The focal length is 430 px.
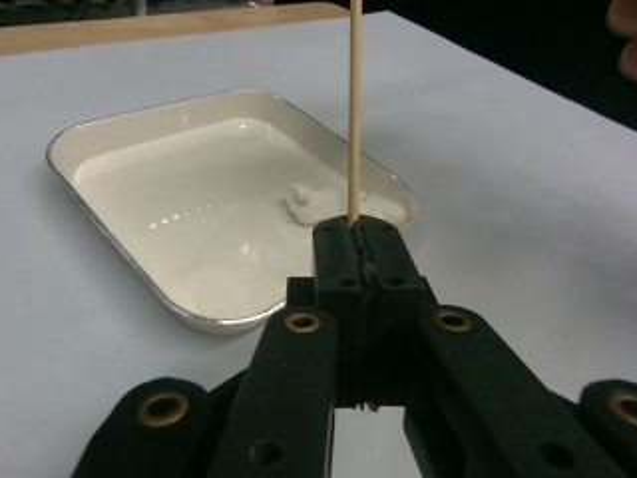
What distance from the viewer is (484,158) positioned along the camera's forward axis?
0.33 m

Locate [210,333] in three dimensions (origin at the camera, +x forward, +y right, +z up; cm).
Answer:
(17.4, -4.4, -3.8)

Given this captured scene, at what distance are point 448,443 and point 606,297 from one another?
23.1cm

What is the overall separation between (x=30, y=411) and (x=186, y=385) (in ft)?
0.38

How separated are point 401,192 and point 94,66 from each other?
23.7 cm

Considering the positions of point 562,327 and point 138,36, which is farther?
point 138,36

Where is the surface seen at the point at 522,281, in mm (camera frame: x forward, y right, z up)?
(240, 113, -24)

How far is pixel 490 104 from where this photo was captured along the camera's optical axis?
0.41 m

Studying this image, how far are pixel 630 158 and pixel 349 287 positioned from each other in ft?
1.39

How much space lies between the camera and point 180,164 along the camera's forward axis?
24.6 centimetres

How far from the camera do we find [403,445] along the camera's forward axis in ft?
0.53

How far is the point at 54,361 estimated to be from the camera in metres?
0.15

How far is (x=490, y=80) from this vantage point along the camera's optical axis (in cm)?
45.7

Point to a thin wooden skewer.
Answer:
[353,112]

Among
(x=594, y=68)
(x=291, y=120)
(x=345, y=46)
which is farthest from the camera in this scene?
(x=594, y=68)

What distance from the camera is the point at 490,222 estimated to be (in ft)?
0.90

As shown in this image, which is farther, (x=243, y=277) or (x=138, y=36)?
(x=138, y=36)

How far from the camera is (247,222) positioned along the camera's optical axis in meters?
0.22
